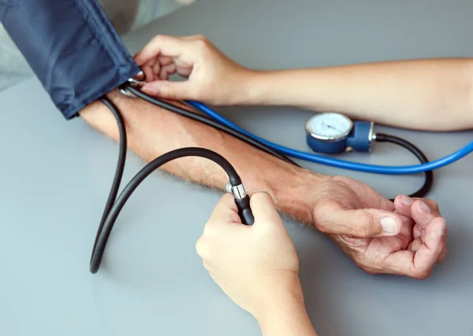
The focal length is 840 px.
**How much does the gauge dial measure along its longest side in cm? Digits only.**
5.4

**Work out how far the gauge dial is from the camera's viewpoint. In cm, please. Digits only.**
97.5

